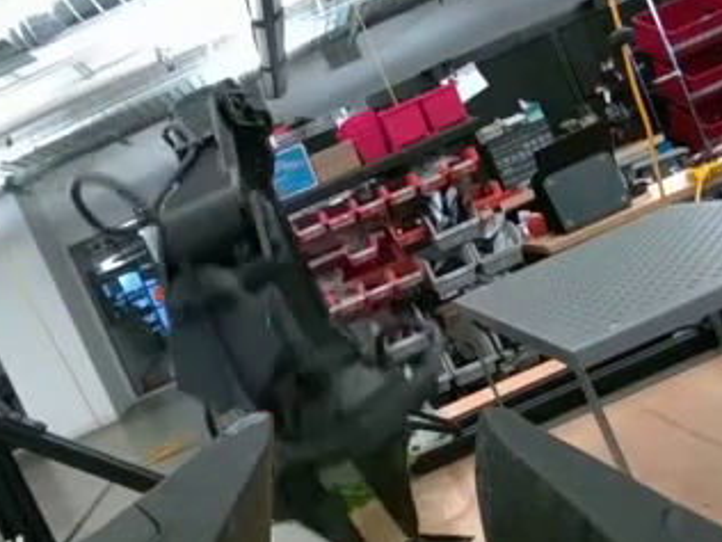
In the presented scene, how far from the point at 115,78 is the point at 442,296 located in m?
3.053

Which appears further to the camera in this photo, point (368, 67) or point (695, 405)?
point (368, 67)

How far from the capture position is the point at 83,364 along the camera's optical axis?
4.893 m

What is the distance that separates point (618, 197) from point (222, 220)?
2095mm

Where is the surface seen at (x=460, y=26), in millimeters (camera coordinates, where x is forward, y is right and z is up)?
(4858, 614, 1546)

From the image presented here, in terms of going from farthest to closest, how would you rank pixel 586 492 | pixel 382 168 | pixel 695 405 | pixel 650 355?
pixel 382 168, pixel 650 355, pixel 695 405, pixel 586 492

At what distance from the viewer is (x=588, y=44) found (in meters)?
4.632

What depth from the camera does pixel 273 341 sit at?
1.338 feet

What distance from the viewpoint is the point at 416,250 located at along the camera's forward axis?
2437 mm

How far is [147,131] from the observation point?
4.988 meters

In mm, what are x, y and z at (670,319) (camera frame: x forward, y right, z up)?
(420, 169, -27)

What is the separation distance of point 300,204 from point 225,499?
2335 millimetres

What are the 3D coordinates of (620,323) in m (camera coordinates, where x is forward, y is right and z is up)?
(0.432, 0.146, -0.031)

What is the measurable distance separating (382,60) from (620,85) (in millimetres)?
1579

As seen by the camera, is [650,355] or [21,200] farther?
[21,200]

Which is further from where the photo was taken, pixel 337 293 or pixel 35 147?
pixel 35 147

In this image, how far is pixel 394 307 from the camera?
2.432 m

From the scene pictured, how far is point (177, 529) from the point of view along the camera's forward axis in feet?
0.216

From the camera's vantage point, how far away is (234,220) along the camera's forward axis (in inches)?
18.67

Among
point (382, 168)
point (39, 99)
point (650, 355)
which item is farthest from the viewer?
point (39, 99)

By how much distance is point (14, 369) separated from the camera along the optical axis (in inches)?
189.62

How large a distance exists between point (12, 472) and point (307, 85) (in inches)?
170.70

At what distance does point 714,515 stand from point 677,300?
0.520ft
